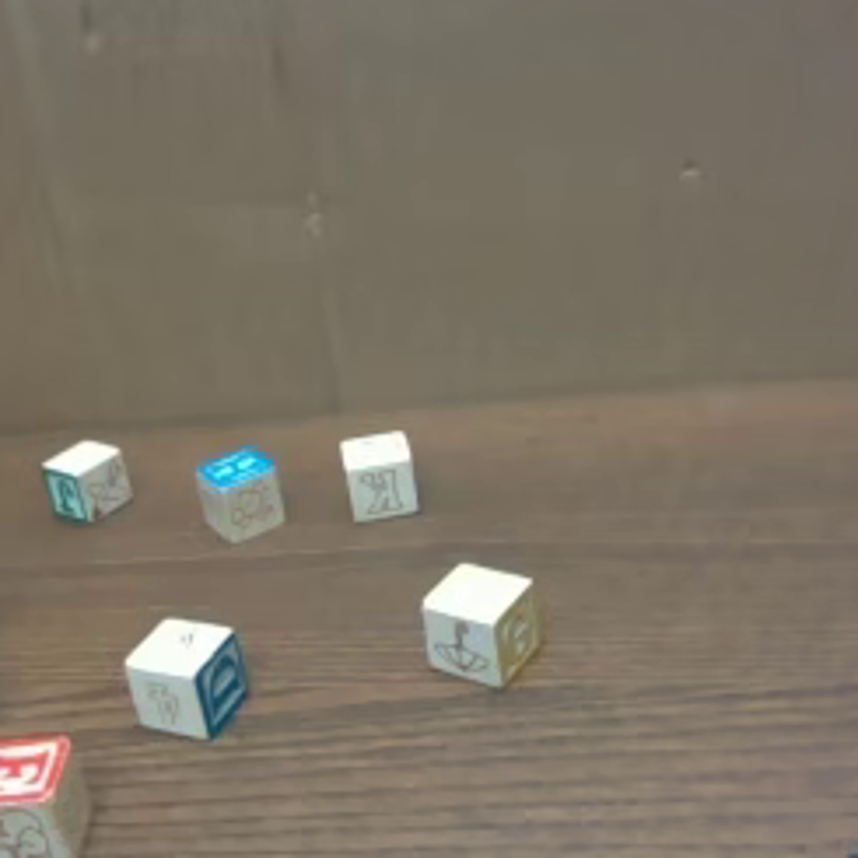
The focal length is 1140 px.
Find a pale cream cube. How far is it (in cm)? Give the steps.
Position in the image: (376, 457)
Endpoints: (372, 435), (388, 517)
Apparent span = √((388 − 372)² + (517 − 435)²) = 84 px
Real span ≈ 3.9 cm
Distance from the camera = focal length × real span / apparent span = 1140 × 3.9 / 84 = 52.9 cm
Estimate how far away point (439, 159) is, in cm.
57.7
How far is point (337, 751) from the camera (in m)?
0.388
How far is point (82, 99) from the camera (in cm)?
60.9
